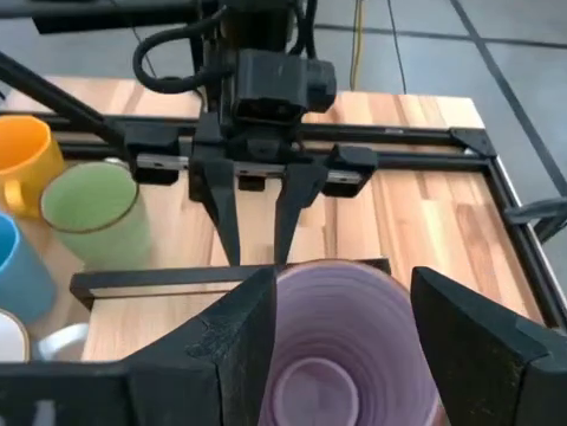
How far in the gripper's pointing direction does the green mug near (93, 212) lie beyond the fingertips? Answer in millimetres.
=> Roughly 270 mm
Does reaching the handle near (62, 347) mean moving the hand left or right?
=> Left
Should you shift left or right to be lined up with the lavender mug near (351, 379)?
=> Right
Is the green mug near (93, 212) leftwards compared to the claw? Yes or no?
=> Yes
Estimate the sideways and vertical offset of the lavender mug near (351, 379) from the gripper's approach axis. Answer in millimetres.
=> 12 mm to the right, 117 mm down
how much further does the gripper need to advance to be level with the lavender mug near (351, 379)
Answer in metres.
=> Roughly 0.086 m
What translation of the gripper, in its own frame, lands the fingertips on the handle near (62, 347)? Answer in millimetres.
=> 196 mm to the left, 133 mm down, 133 mm forward
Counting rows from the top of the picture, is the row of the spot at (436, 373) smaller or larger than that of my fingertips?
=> Larger
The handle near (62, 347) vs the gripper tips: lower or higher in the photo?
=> Lower
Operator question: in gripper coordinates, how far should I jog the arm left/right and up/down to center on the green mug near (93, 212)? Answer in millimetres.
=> 235 mm to the left, 77 mm down
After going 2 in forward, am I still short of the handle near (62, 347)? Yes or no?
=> Yes
